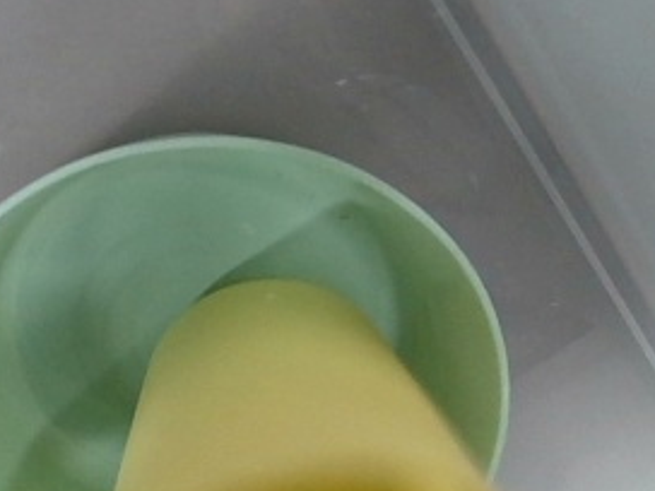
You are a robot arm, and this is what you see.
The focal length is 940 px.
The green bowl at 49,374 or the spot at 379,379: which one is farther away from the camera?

green bowl at 49,374

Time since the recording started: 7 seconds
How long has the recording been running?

It has been running for 7 seconds.

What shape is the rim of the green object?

Its rim is round.

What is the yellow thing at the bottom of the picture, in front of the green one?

It is a smooth yellow object with a rounded end, but I can't tell exactly what it is.

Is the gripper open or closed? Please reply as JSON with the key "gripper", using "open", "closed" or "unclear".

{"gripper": "unclear"}

